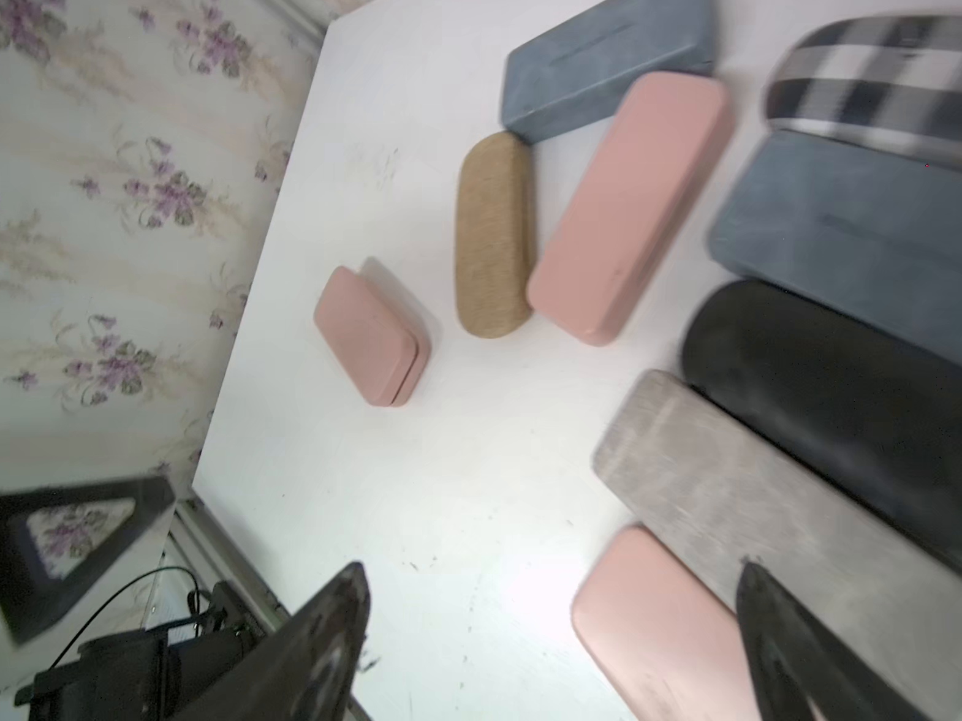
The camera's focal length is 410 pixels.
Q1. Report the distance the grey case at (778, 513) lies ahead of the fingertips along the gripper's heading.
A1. Looks like 6.9 cm.

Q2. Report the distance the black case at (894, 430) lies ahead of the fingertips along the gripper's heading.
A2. Looks like 7.2 cm.

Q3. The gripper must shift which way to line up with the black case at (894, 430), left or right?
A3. Right, that's it.

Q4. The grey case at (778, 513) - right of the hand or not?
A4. yes

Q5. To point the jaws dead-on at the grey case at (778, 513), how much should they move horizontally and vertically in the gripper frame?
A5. Shift 10.2 cm to the right and 5.1 cm down.

